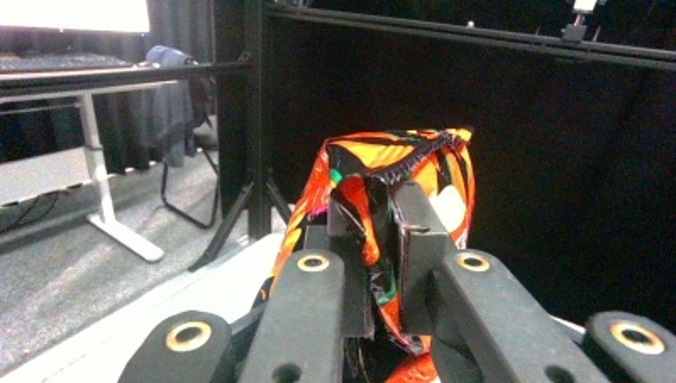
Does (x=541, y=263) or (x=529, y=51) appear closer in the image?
(x=529, y=51)

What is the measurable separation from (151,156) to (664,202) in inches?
96.00

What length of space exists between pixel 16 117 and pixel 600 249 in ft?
7.531

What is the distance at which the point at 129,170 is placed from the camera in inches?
87.53

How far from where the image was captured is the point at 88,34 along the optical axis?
1.619 meters

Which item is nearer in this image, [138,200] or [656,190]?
[656,190]

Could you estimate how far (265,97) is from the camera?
1.381 m

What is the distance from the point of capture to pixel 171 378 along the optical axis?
49 millimetres

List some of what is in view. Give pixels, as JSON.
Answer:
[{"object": "chip bag", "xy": [385, 182]}]

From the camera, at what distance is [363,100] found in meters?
1.324

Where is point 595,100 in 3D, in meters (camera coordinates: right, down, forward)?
(0.709, -0.250, 1.009)

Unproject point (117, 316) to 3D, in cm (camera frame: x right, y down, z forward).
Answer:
(-75.1, 42.4, 124.0)

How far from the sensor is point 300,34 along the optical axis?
134.4 centimetres

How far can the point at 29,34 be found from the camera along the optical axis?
4.495 ft

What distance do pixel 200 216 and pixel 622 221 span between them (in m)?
1.704

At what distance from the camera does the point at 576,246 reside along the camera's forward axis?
1.145 m

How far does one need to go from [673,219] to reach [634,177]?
0.152 meters

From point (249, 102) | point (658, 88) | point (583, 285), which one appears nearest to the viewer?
point (658, 88)
